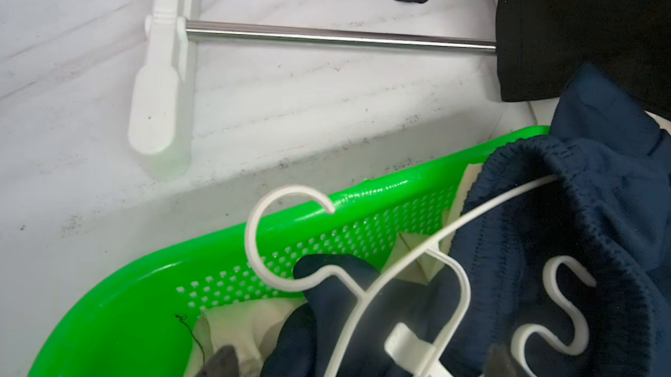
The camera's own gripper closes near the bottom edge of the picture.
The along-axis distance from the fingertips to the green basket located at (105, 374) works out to 5 centimetres.
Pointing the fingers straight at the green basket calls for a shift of 13 centimetres to the left and 8 centimetres down.
